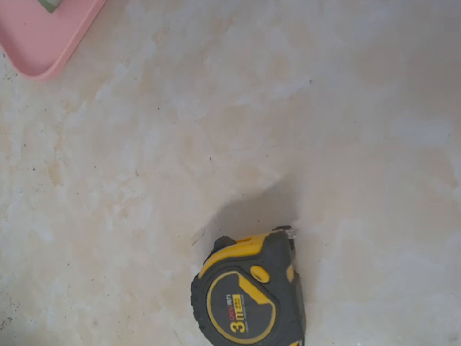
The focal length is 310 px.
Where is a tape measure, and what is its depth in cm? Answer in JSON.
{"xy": [247, 303], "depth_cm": 16.8}
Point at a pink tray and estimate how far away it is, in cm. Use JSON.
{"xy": [40, 36], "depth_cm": 24.3}
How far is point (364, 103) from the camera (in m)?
0.164
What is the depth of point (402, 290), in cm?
16.8
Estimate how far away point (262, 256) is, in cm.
16.4
